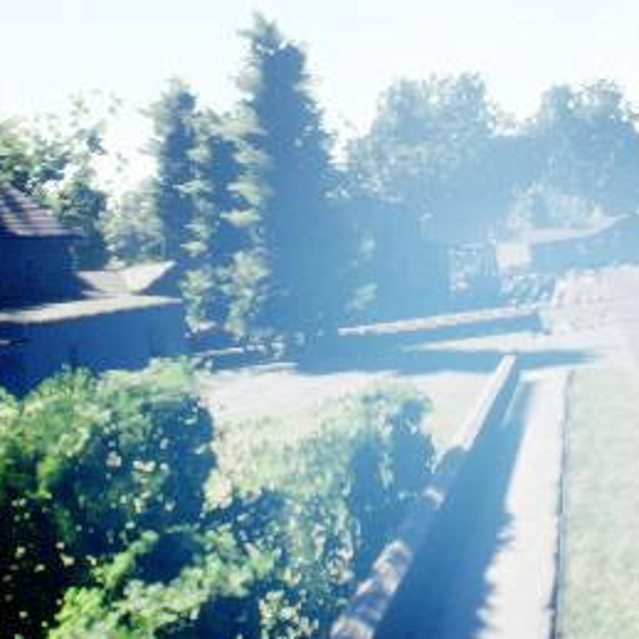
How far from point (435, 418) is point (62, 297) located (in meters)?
20.9

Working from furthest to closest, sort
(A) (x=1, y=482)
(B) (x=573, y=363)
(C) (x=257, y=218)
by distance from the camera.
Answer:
(C) (x=257, y=218)
(B) (x=573, y=363)
(A) (x=1, y=482)

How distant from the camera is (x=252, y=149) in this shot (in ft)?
121

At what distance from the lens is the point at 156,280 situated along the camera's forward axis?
73517mm

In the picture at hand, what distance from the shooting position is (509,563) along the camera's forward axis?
31.3 feet

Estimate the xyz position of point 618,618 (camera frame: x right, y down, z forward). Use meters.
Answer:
(2.84, 2.76, 7.67)

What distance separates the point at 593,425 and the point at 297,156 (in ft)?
76.3

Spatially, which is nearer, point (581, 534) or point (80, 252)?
point (581, 534)

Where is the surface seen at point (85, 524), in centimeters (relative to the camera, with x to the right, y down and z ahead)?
(-185, 162, 777)

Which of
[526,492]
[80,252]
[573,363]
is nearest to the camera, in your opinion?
[526,492]

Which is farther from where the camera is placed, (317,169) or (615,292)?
(615,292)

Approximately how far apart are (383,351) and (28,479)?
29496mm

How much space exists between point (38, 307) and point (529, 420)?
2069 centimetres

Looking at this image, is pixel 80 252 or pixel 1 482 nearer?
pixel 1 482

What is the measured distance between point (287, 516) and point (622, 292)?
47.0 metres

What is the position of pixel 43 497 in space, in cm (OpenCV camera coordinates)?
(-208, 131, 737)

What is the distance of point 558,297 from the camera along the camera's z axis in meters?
52.8

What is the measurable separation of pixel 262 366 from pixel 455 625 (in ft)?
99.5

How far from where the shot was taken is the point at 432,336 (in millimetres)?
37082

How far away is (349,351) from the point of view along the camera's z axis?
38135mm

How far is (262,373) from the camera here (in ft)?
116

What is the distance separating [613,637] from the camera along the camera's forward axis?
7350mm

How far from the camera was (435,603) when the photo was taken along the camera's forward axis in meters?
8.94
